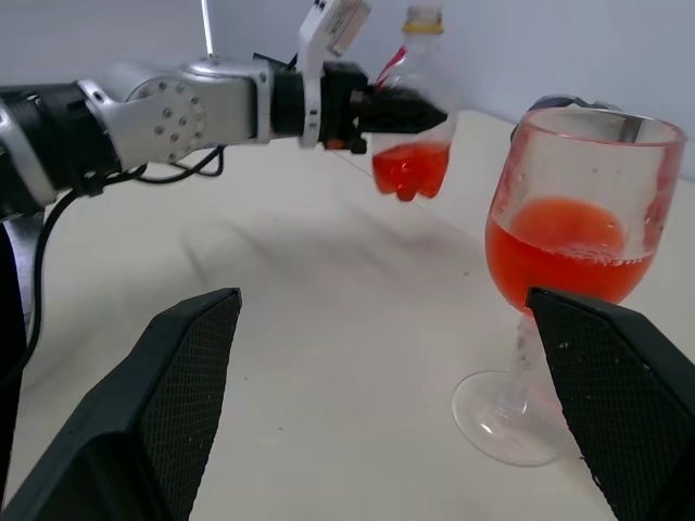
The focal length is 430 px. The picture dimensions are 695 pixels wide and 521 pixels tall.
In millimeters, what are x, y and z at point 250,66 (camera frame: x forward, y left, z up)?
(301, 64, 138)

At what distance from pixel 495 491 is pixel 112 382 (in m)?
0.216

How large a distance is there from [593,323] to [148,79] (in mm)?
274

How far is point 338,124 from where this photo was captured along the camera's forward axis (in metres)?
0.322

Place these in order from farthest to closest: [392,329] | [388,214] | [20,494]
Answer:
[388,214]
[392,329]
[20,494]

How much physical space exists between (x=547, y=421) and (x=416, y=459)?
8.5 cm

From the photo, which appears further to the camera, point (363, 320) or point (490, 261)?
point (363, 320)

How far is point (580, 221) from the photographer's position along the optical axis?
0.166 m

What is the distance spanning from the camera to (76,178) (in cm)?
25.9

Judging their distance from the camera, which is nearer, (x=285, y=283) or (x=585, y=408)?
(x=585, y=408)

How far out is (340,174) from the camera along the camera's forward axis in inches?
22.03

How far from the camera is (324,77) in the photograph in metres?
0.308

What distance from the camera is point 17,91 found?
0.244 metres

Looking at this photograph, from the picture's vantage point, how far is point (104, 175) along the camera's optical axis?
10.66 inches

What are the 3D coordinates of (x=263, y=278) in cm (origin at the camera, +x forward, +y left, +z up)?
(36.7, 6.6, -1.4)

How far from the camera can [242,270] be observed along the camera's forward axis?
1.232ft

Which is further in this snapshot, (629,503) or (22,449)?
(22,449)

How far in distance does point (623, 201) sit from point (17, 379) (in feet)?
1.151

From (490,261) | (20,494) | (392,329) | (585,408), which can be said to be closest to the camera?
(20,494)

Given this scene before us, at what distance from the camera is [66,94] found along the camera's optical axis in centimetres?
25.0

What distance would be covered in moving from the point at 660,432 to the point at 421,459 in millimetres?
187

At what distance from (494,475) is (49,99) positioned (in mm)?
325

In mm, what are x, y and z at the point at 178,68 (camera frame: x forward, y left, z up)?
(279, 106, 127)
